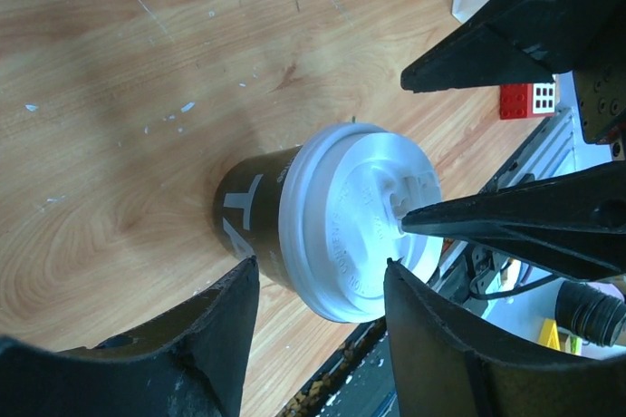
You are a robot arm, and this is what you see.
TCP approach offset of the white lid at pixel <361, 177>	3.4 centimetres
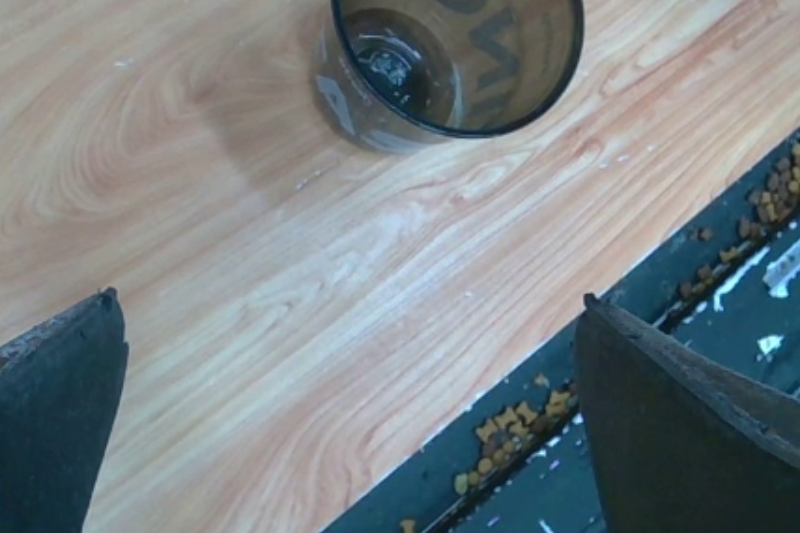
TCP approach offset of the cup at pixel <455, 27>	19.6 centimetres
